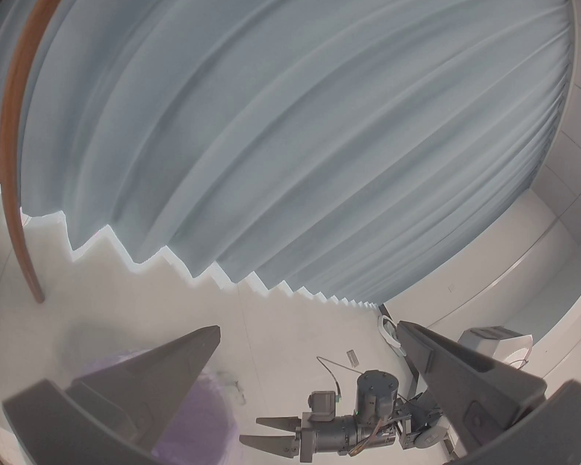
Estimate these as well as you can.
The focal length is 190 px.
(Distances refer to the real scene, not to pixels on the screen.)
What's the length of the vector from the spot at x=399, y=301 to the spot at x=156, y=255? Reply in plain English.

Close to 2.519 m.

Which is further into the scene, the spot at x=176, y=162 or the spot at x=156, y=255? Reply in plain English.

The spot at x=156, y=255 is farther.

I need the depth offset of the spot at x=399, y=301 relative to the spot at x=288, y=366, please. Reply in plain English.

Around 1.416 m deeper.

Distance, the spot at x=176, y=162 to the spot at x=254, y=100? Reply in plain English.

Straight line: 0.206 m.

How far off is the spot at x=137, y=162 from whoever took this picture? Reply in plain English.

It's about 0.373 m away.

